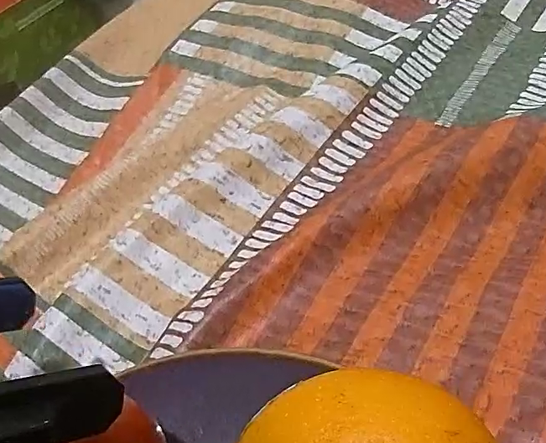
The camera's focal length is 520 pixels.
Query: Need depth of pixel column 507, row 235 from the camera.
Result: About 19.5 centimeters.
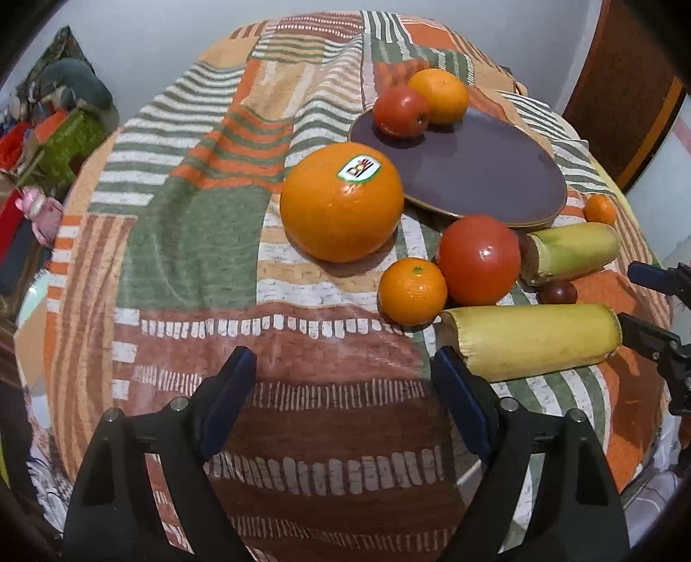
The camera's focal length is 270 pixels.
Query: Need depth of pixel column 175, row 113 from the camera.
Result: About 22.0 centimeters.
